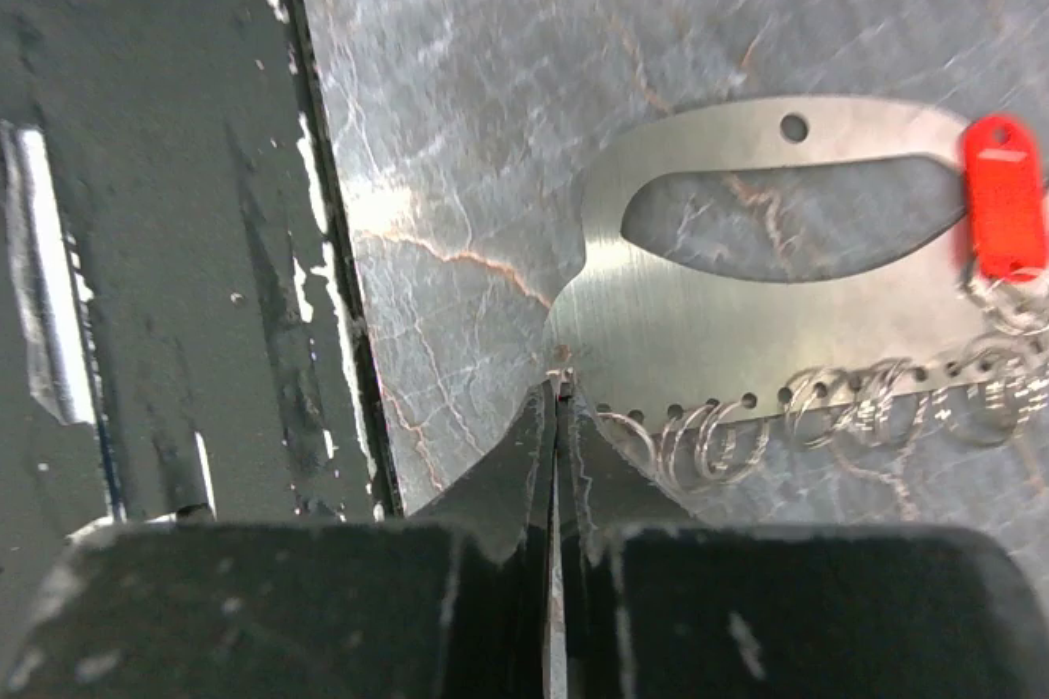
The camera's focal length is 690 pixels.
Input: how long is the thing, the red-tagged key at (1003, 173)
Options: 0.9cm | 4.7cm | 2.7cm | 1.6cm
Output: 4.7cm
